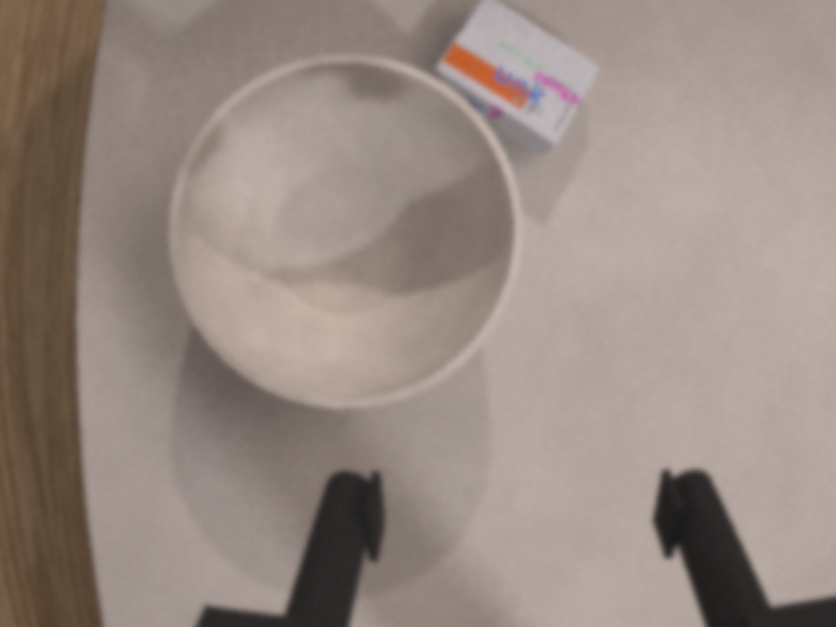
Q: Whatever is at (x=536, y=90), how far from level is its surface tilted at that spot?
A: 0°
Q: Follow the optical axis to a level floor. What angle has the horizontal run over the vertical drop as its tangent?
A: 6°
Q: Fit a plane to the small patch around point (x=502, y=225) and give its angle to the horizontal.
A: 78°
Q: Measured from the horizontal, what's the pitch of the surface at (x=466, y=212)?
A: 54°
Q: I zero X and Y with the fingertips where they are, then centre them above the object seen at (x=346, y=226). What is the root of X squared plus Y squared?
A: 0.084 metres
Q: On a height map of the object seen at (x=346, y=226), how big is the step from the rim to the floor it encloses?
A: 0.053 metres
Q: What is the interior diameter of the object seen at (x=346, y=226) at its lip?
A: 0.128 metres
